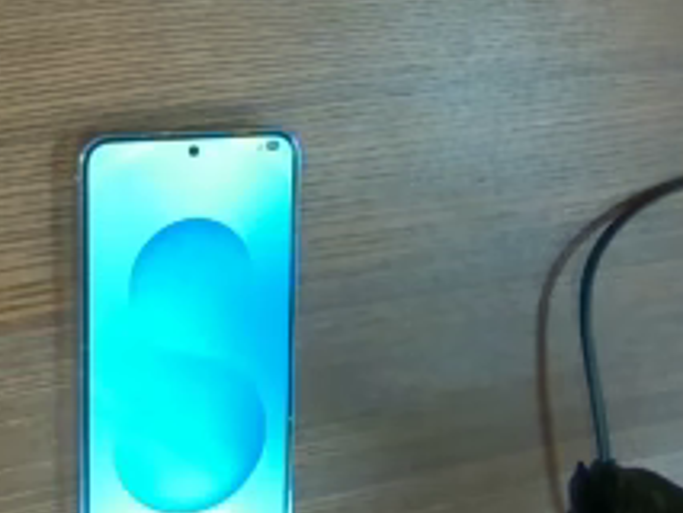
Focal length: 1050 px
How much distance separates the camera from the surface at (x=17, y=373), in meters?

Depth: 0.303 meters.

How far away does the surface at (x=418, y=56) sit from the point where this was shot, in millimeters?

Somewhere near 351 millimeters.

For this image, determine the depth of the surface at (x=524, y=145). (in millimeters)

About 381 millimeters.

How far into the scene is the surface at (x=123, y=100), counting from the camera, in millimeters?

I'd say 302 millimeters.

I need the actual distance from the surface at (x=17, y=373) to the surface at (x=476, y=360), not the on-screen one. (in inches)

roughly 6.5 inches

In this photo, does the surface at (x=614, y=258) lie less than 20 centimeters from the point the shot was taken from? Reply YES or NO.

NO

